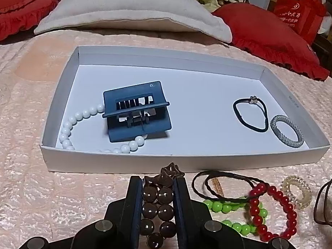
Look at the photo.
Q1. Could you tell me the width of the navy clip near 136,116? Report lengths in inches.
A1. 2.6 inches

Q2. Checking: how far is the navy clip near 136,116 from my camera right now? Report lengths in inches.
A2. 8.6 inches

